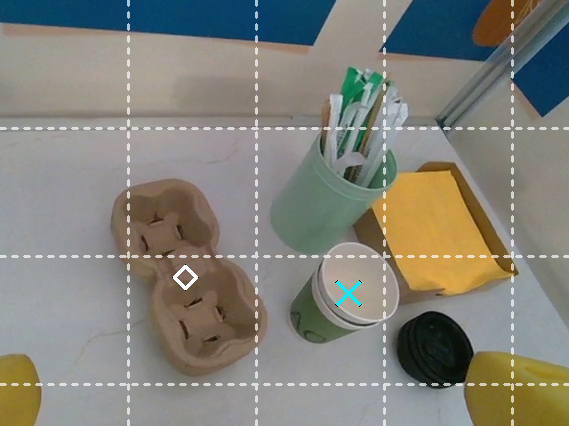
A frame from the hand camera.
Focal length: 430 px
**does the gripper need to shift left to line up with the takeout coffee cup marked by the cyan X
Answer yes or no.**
No

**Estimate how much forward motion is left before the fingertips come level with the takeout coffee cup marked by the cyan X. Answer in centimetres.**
Around 28.6 centimeters

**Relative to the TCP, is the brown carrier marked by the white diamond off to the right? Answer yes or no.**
No

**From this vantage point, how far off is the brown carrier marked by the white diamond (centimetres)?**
Around 43.5 centimeters

